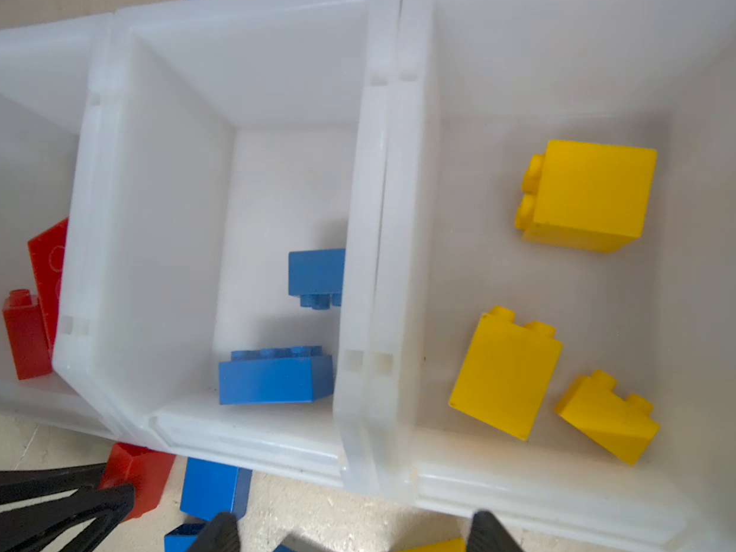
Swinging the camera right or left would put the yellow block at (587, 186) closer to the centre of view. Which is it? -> right
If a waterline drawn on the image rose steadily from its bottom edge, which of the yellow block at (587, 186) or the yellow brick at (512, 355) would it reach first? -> the yellow brick
